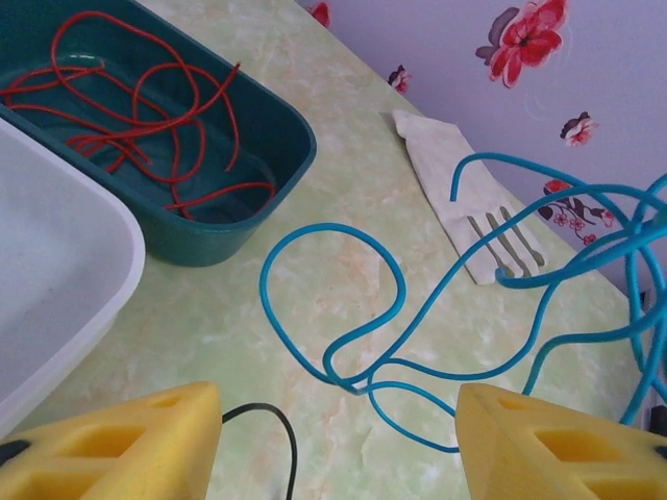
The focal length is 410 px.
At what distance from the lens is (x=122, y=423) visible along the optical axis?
72mm

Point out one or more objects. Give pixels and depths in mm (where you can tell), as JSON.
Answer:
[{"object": "teal bin", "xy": [283, 156], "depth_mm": 356}, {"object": "light blue cable", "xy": [331, 225]}]

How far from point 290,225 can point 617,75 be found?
1.482 ft

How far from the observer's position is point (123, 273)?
211mm

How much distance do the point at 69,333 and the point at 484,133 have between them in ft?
1.911

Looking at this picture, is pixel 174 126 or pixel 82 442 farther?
pixel 174 126

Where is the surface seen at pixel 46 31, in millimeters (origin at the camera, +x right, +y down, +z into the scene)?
(-223, -170, 316)

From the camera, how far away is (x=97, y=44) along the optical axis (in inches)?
13.66

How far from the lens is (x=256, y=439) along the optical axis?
0.247 metres

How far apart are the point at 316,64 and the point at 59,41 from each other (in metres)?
0.298

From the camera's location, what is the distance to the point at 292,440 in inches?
9.71

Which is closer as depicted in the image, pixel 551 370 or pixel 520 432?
pixel 520 432

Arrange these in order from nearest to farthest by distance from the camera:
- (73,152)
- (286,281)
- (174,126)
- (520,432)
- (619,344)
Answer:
1. (520,432)
2. (73,152)
3. (286,281)
4. (174,126)
5. (619,344)

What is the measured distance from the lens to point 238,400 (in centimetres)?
25.5

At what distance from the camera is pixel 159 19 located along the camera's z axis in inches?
13.05

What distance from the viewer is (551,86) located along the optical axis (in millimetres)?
538

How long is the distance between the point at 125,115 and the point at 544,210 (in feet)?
1.856

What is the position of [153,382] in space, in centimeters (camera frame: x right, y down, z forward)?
(-10.6, 7.9, 24.0)
